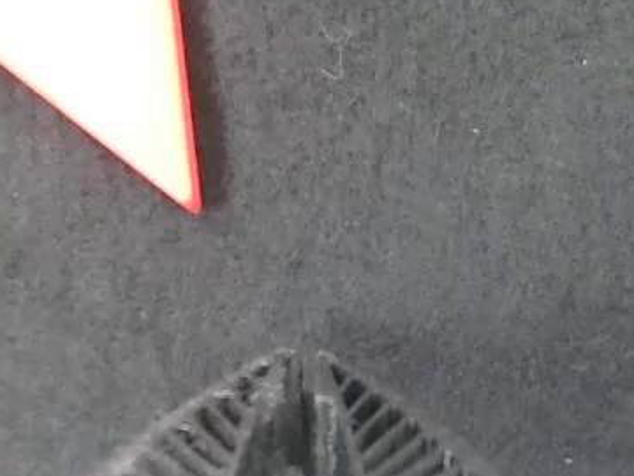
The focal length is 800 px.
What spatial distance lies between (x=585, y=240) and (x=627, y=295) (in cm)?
1.3

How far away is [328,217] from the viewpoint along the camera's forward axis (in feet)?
0.485

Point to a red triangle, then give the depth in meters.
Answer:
(62, 0), 0.143 meters

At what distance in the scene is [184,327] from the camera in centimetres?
14.5

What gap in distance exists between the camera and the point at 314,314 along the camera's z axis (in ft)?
0.480

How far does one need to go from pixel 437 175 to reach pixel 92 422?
76 millimetres

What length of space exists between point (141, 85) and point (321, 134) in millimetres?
33

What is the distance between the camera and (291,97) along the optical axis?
14.9 centimetres

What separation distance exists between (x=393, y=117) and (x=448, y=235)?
0.080ft

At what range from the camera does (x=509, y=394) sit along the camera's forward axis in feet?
0.484

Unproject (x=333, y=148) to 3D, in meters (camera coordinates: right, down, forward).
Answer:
(0.003, -0.017, 0.149)

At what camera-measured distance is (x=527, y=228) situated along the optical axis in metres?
0.149

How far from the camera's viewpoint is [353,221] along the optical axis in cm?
14.8

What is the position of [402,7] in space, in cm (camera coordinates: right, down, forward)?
(1.6, -4.3, 15.1)

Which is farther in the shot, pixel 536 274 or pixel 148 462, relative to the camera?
pixel 536 274

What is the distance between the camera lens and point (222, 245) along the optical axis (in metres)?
0.147
